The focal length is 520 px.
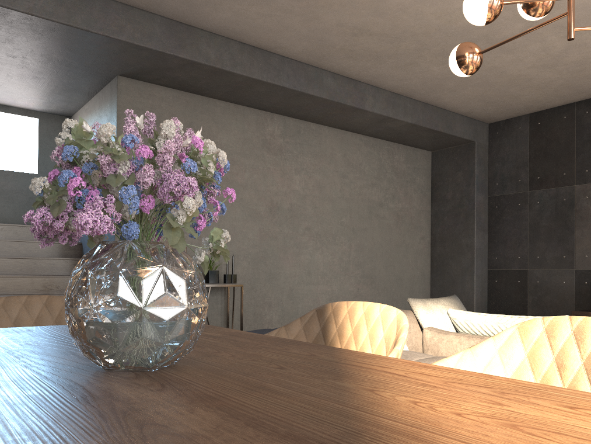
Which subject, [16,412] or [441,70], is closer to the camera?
[16,412]

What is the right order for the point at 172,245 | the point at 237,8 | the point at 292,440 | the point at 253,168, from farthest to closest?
the point at 253,168 → the point at 237,8 → the point at 172,245 → the point at 292,440

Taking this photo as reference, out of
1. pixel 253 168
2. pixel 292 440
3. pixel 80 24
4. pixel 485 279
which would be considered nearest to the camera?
pixel 292 440

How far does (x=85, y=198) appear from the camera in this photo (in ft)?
2.31

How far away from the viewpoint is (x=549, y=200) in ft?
21.5

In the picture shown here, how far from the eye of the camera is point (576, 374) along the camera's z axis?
102 cm

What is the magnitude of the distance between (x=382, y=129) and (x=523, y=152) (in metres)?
1.94

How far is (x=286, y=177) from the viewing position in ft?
19.9

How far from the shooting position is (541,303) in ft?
21.3

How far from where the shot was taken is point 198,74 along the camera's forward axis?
4902mm

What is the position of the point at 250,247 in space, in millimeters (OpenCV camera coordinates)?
(-496, 281, 5678)

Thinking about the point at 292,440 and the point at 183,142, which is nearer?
the point at 292,440

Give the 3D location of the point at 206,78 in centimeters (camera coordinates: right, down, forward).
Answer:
(-84, -134, 500)

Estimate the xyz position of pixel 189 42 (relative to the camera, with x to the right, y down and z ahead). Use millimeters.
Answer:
(-915, -1531, 4592)

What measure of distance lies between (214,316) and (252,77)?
2.40 metres

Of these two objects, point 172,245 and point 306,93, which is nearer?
point 172,245

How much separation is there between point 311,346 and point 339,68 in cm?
483

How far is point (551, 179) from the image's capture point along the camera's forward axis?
6.56m

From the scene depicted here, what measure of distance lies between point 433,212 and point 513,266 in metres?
1.36

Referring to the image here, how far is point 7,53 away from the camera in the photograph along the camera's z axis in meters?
4.50

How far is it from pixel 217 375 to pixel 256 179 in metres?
5.13

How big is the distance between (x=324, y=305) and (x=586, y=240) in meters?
5.61

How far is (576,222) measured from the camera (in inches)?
246
